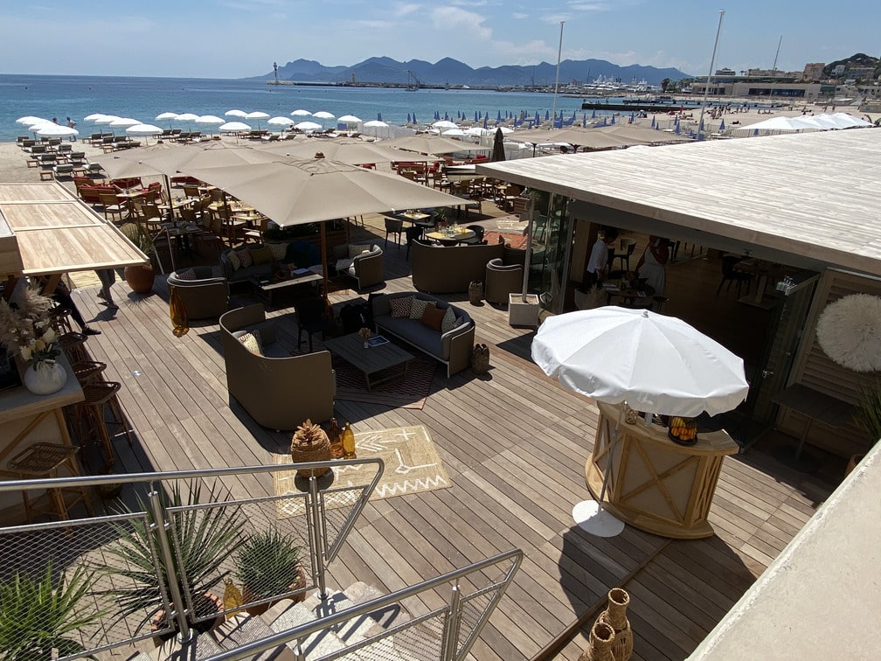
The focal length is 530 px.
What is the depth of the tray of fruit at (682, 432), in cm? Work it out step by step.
Endpoints: (667, 432), (697, 432)
Physical size ≈ 27.2 cm
Apparent size = 697 - 667 = 30 px
Distance = focal length · physical size / apparent size = 530 · 27.2 / 30 = 480.5 cm
